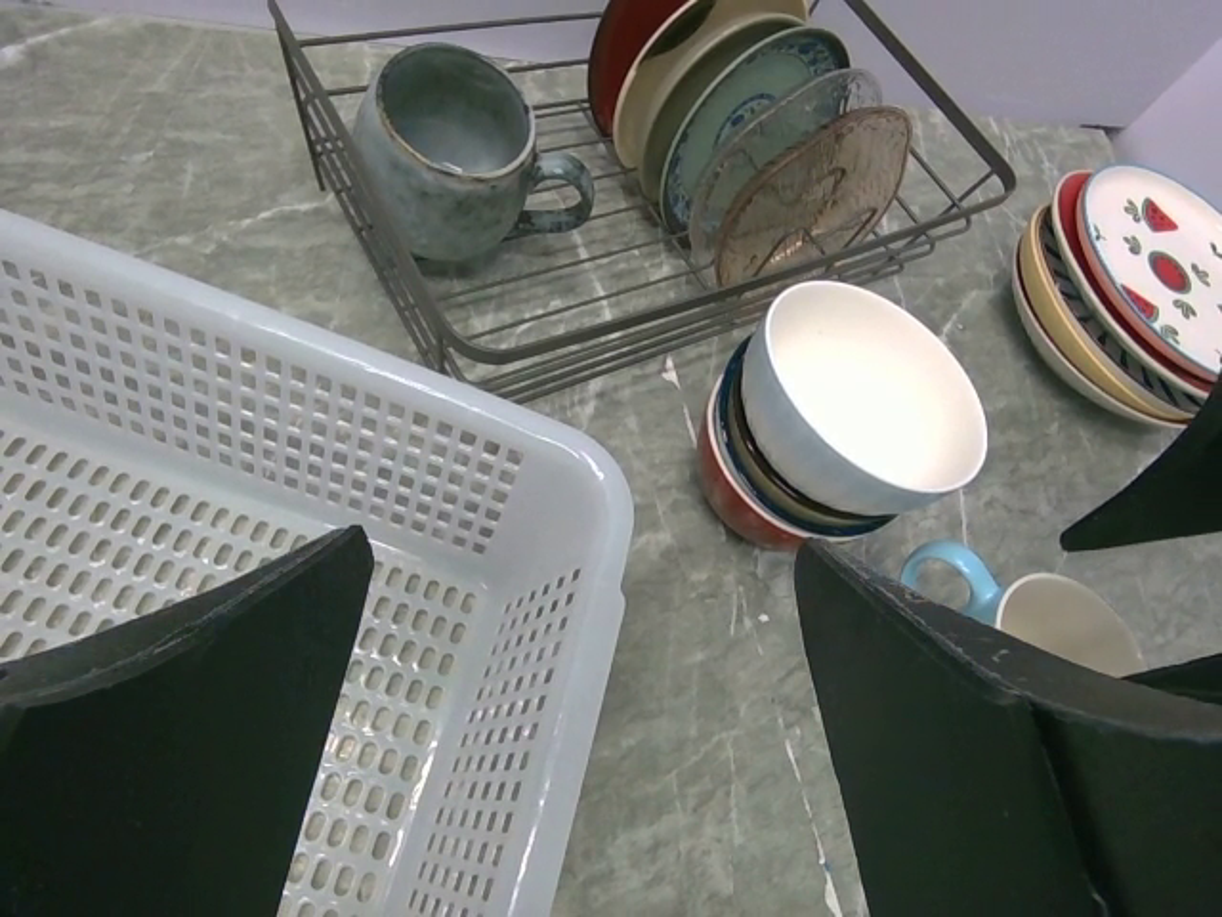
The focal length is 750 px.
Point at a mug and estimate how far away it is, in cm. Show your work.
Location: (1045, 610)
Opposite edges: (916, 551), (1139, 651)
Size in pixels = sqrt((1139 - 916)**2 + (651 - 551)**2) = 244 px
True size ~ 10.9 cm
Distance from the camera = focal length * true size / size in pixels = 750 * 10.9 / 244 = 33.5 cm
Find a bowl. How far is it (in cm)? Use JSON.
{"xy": [863, 409], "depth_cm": 36.8}
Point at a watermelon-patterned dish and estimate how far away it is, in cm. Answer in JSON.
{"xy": [1152, 237], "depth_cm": 58.9}
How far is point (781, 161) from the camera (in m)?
0.42
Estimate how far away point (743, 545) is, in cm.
43.3
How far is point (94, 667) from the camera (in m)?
0.08
